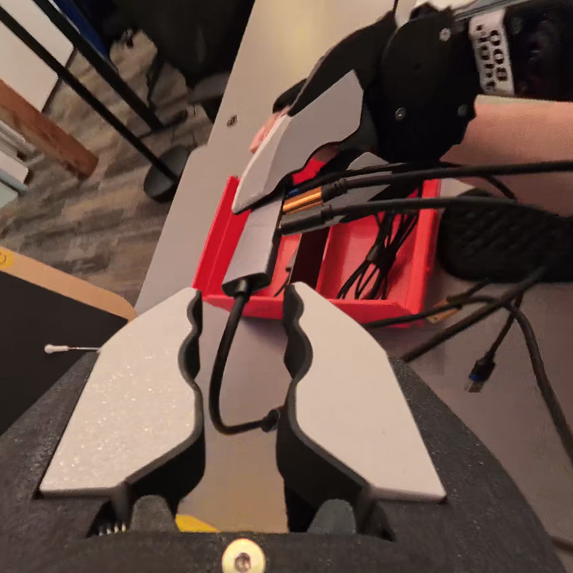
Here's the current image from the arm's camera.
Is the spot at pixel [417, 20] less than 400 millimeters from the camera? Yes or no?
yes
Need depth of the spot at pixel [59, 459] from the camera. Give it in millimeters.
59 millimeters
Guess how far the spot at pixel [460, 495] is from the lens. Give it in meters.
0.063 meters
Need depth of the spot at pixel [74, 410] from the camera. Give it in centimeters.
6.9 centimeters
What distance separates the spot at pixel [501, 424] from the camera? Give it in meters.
0.365 meters
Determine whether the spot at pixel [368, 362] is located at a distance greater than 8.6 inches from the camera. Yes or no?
no
